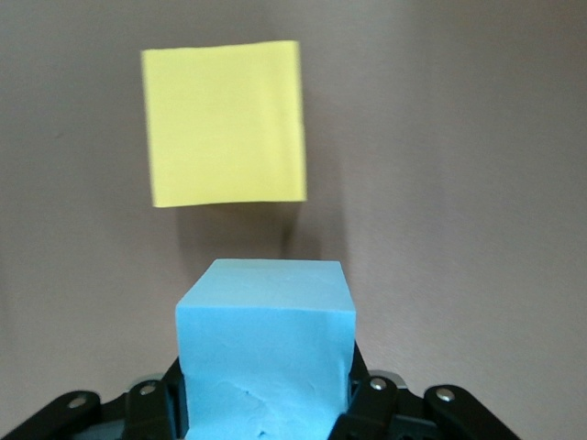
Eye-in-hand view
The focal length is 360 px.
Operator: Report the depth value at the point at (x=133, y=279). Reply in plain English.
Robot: That's 20.5 centimetres.
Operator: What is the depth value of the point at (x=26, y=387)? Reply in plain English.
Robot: Close to 21.1 centimetres.
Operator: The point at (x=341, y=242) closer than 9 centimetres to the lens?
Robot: No.
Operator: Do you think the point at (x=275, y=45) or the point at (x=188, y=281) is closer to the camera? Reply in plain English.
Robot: The point at (x=275, y=45) sits closer.
